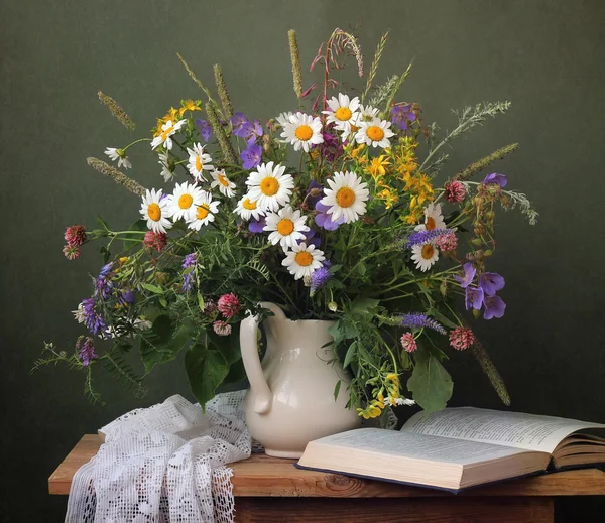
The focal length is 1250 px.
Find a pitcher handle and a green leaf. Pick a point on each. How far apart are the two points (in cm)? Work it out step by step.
Pitcher handle: pixel (255, 359), depth ≈ 121.7 cm
Green leaf: pixel (205, 370), depth ≈ 124.1 cm
Difference in the image plane ≈ 5.2 cm
Depth difference = 124.1 - 121.7 = 2.4 cm
Straight-line distance = sqrt(difference in the image plane^2 + depth difference^2) = sqrt(5.2^2 + 2.4^2) = 5.7 cm
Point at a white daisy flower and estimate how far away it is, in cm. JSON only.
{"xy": [346, 197], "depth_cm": 117.2}
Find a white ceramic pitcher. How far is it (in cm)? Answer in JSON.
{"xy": [292, 385], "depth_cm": 122.9}
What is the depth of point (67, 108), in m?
1.477
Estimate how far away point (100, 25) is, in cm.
148.6
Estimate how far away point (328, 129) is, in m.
1.240
